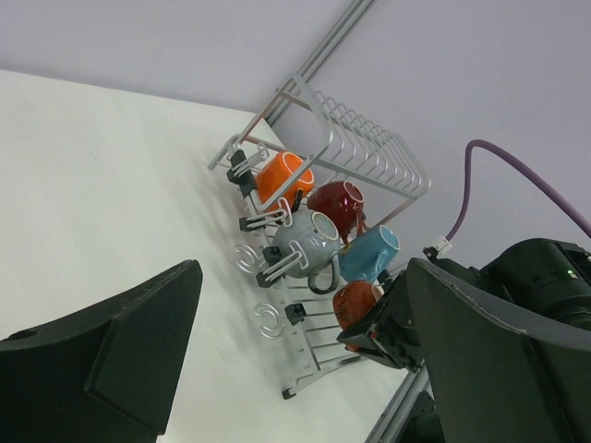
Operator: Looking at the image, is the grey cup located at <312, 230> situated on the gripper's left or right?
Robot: Right, no doubt.
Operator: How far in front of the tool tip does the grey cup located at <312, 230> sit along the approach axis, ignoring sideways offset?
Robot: 24.6 cm or so.
